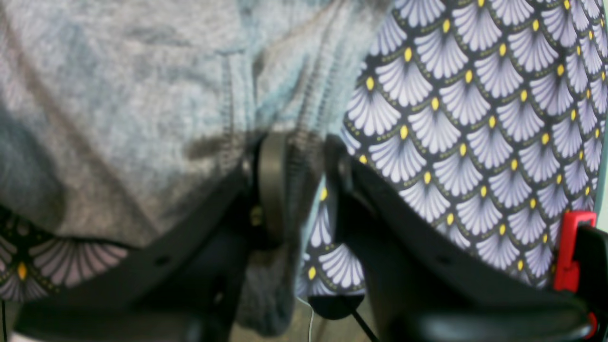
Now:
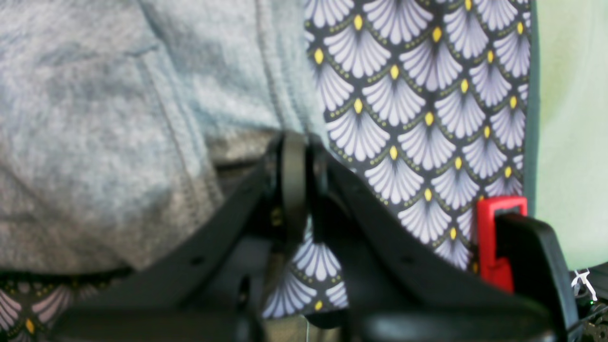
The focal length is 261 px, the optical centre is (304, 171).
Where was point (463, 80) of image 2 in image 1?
[569, 111]
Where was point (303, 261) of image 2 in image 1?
hidden
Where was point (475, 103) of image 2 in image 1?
[578, 130]
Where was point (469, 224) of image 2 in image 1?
[557, 232]
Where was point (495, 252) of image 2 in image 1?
[571, 256]
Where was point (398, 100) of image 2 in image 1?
[520, 122]
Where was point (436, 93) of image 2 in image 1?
[549, 120]
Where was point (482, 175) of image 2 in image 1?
[569, 191]
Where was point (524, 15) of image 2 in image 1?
out of view
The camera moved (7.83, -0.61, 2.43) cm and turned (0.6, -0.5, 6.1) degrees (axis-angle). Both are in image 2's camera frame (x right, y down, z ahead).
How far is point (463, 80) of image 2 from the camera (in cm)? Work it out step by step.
Same point in image 1: (569, 111)
Lens distortion: small
Without the rotation = (569, 111) rotated by (-0.6, 0.5, -6.1) degrees = (565, 85)
Disparity in x = 565 - 463 = 102 px
Pixels from centre = 565 - 304 = 261 px
Depth = (focal length · move right - pixels from centre · move ahead) / disparity = (261 · 7.83 - 261 · 2.43) / 102 = (2043.63 - 634.23) / 102 = 1409.4 / 102 = 13.8 cm
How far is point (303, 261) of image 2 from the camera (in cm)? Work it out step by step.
Same point in image 1: hidden, so can't triangulate
Estimated depth ≈ 12.1 cm
